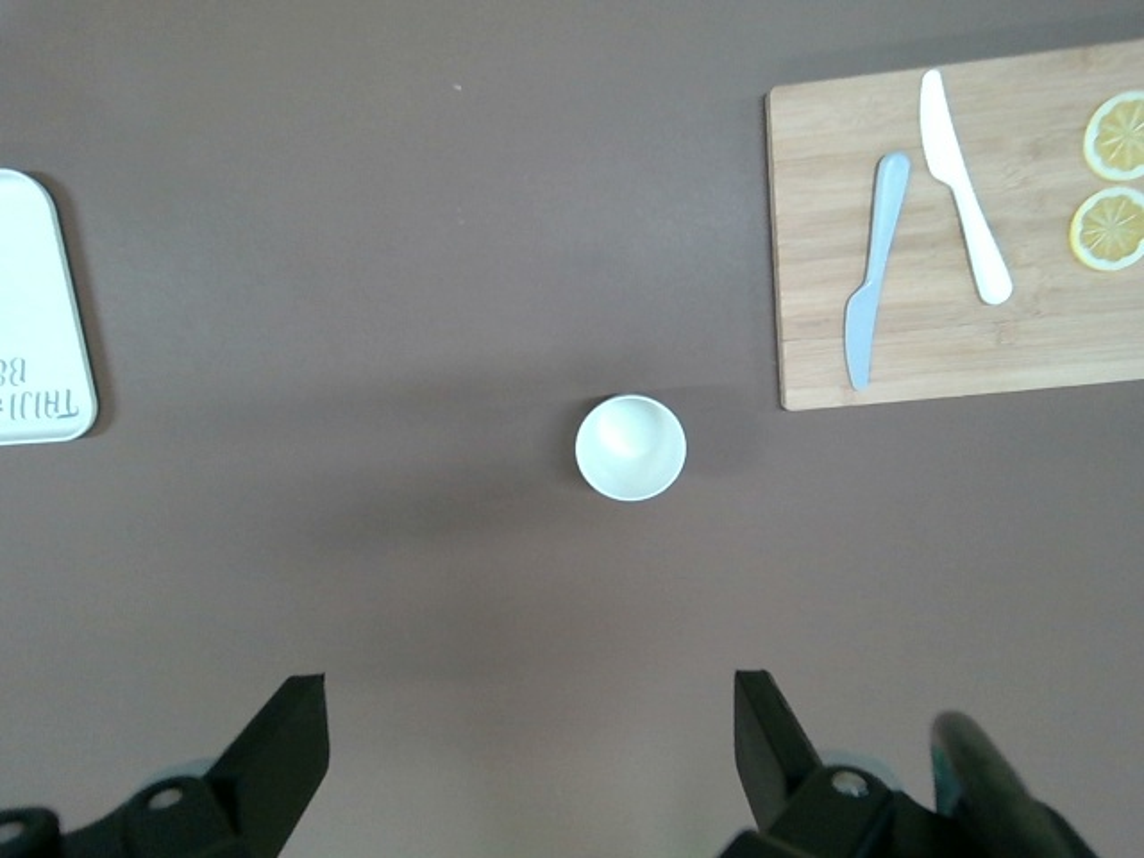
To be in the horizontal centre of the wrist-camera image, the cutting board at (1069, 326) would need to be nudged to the left.
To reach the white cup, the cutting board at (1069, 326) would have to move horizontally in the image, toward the left.
